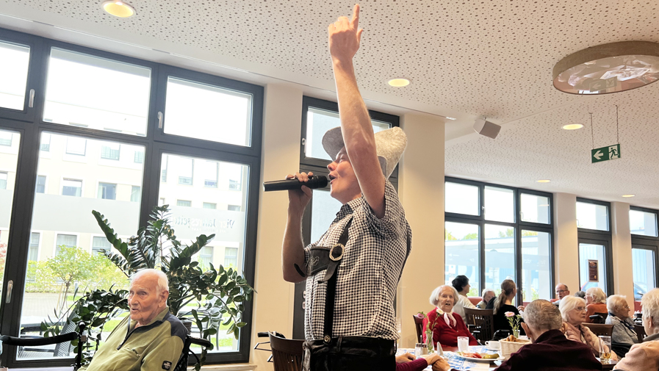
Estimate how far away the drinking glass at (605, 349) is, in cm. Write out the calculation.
Edges: (604, 335), (605, 363)
Actual size ≈ 17.0 cm
Size in the image = √((605 − 604)² + (363 − 335)²) = 28 px
Focal length ≈ 510 px
Depth = focal length × actual size / size in the image = 510 × 17.0 / 28 = 309.6 cm
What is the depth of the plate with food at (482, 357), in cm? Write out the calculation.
Edges: (454, 352), (503, 360)
Actual size ≈ 30.8 cm
Size in the image = √((503 − 454)² + (360 − 352)²) = 50 px
Depth = focal length × actual size / size in the image = 510 × 30.8 / 50 = 314.2 cm
